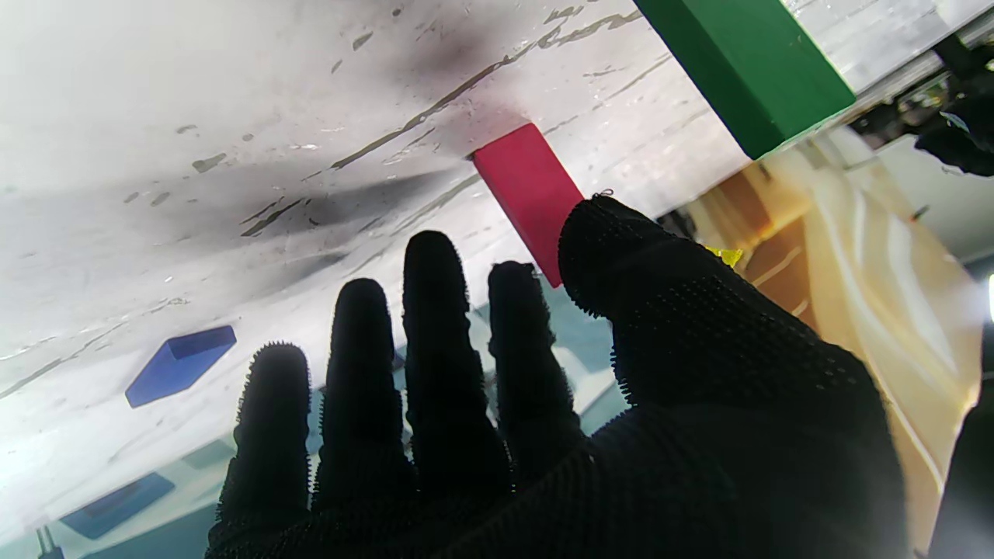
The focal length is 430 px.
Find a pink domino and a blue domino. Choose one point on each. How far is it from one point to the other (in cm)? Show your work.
Pink domino: at (528, 195), depth: about 11.2 cm
Blue domino: at (181, 366), depth: about 12.8 cm
Offset across the image: about 11.4 cm
Depth offset = 12.8 - 11.2 = 1.6 cm
Distance = sqrt(offset across the image^2 + depth offset^2) = sqrt(11.4^2 + 1.6^2) = 11.5 cm
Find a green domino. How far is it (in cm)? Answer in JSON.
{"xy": [745, 71], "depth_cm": 6.3}
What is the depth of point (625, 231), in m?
0.082
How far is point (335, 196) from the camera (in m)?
0.093
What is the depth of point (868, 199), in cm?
188.4
